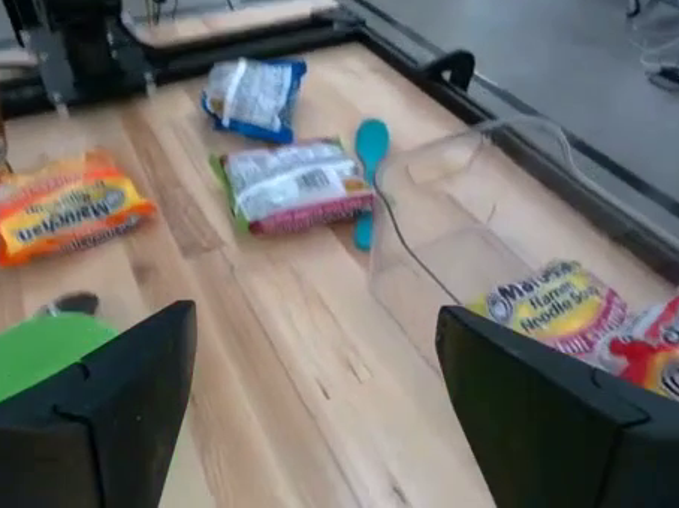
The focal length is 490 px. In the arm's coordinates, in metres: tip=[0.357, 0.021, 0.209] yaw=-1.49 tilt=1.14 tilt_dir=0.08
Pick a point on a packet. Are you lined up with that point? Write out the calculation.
Packet: at (72, 203)
Spot straight below the gripper: below the picture
Gap right in the picture ≈ -0.186 m
Gap up in the picture ≈ 0.255 m
Picture right, in the arm's axes = (cos(yaw), sin(yaw)) = (cos(-1.49), sin(-1.49)) = (0.081, -0.997)
Picture up, in the arm's axes = (-sin(yaw), cos(yaw)) = (0.997, 0.081)
Move = gap right × picture right + gap up × picture up = -0.186 × (0.081, -0.997) + 0.255 × (0.997, 0.081) = (0.239, 0.206) m
Target = tip + move = (0.357, 0.021) + (0.239, 0.206) = (0.596, 0.227) m
Distance to move = √(0.239² + 0.206²) = 0.316 m
Lined up (within 0.02 m)? 0.316 ≥ 0.02, so no
